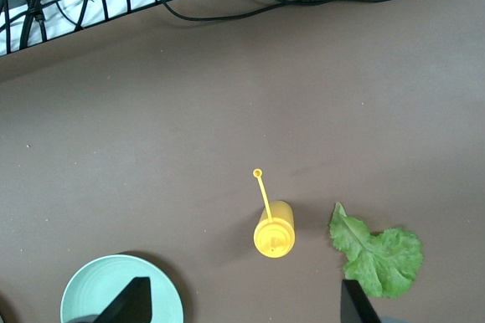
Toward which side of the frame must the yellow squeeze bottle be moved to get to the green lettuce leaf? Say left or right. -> right
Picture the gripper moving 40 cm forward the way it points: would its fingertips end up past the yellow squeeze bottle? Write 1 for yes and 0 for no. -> 1
